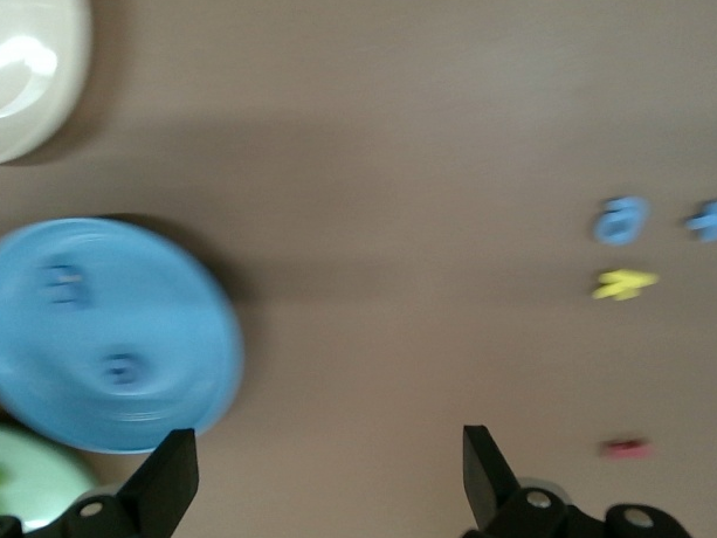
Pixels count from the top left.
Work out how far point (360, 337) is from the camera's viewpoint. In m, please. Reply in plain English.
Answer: Looking through the camera, point (360, 337) is about 0.363 m away.
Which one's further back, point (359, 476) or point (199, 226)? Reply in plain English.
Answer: Measured from the camera, the farther of point (359, 476) and point (199, 226) is point (359, 476).
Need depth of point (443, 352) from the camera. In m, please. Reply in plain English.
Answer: The distance between the lens and point (443, 352) is 0.368 m.
